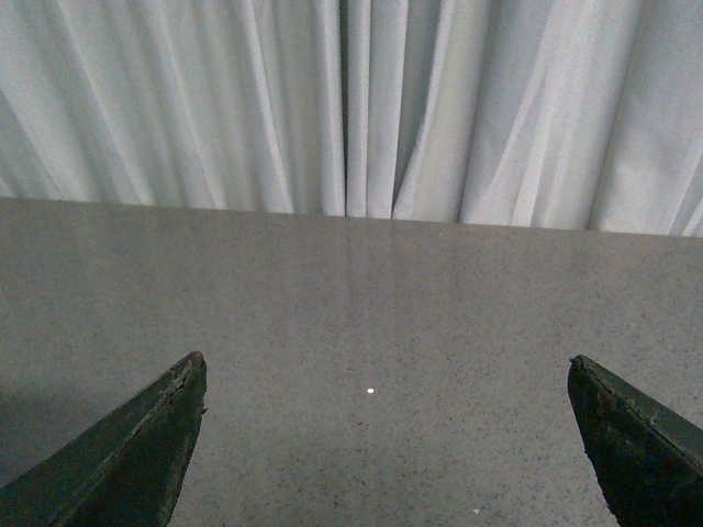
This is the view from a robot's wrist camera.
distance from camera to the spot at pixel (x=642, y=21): 19.3 in
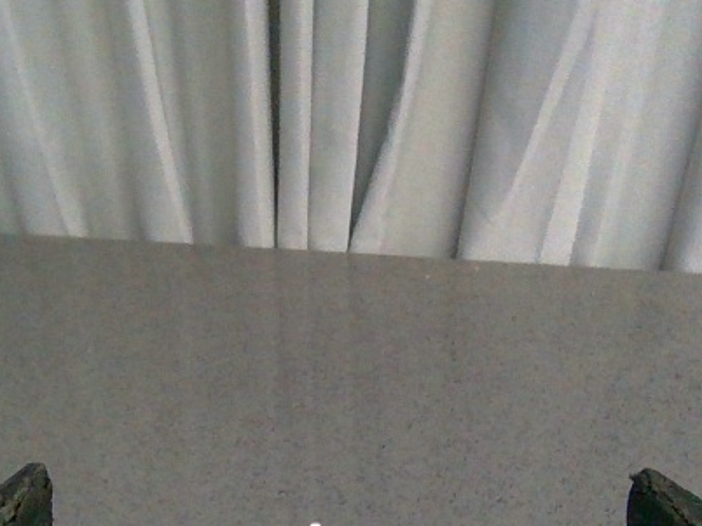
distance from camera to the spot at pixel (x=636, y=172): 25.1 in
